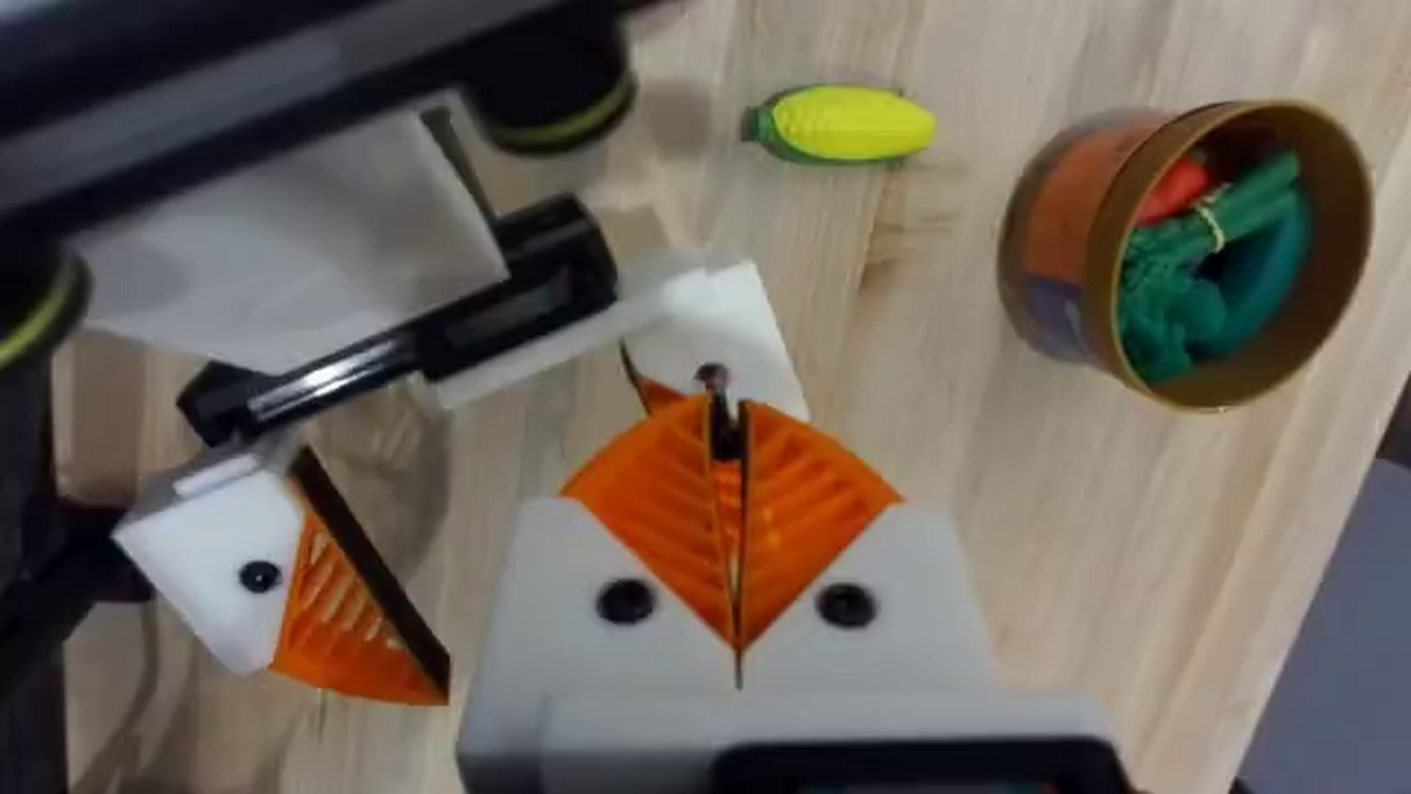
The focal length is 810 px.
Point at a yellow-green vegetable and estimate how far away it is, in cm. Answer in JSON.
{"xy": [841, 126], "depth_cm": 35.9}
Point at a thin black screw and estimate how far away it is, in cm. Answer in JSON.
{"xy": [715, 395], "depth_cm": 19.1}
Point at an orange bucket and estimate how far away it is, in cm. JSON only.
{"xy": [1059, 243], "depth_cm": 37.7}
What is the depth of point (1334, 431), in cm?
53.4
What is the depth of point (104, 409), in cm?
35.3
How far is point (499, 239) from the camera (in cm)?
19.5
